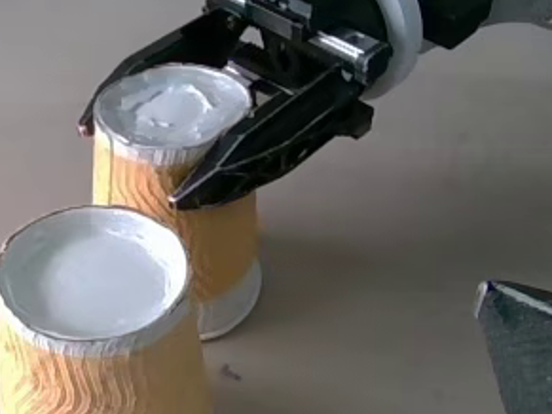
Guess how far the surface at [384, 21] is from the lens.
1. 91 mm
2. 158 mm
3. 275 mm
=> 3
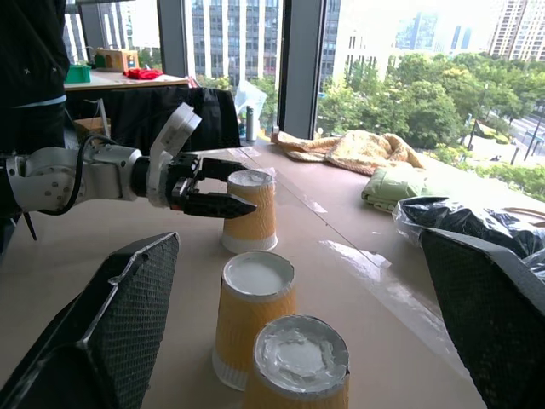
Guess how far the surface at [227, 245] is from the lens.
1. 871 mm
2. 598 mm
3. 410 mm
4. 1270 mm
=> 3
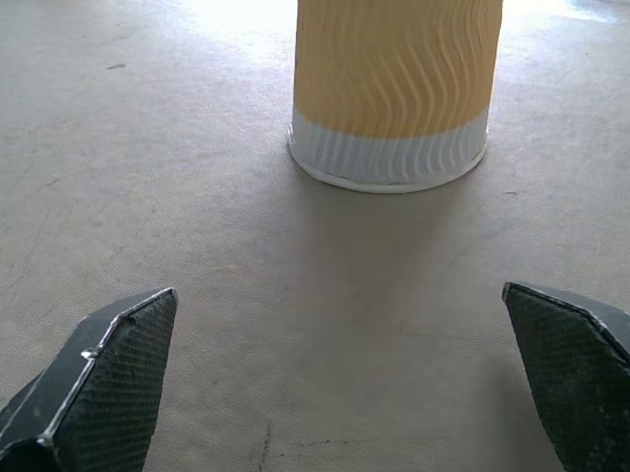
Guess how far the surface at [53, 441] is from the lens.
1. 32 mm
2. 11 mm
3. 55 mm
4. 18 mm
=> 3
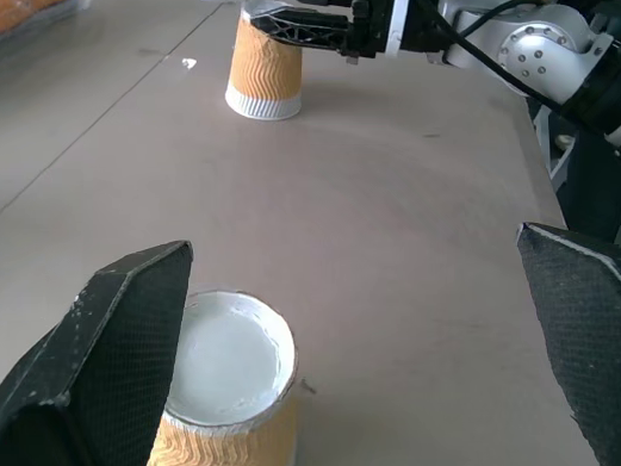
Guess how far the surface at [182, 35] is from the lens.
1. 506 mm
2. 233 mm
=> 1
